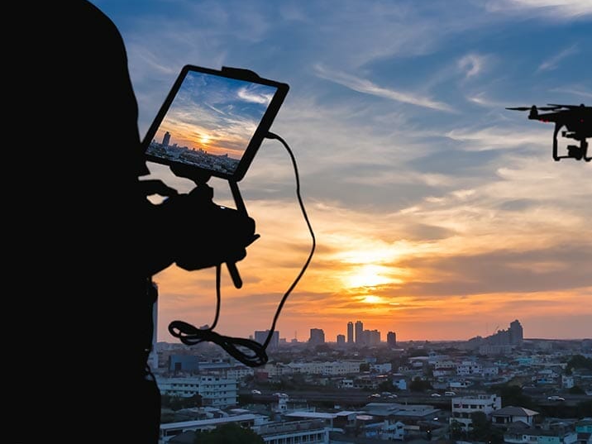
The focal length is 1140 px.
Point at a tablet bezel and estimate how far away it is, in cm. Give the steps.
Position in the image: (252, 140)
Edge pixels: (148, 160), (287, 84)
Size in the image = sqrt((287 - 148)^2 + (160 - 84)^2) = 158 px
Physical size: about 26.0 cm
Distance from the camera = focal length * physical size / size in the image = 1140 * 26.0 / 158 = 187.6 cm
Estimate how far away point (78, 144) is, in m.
1.470
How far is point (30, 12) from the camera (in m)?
1.482
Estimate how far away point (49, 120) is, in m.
1.454
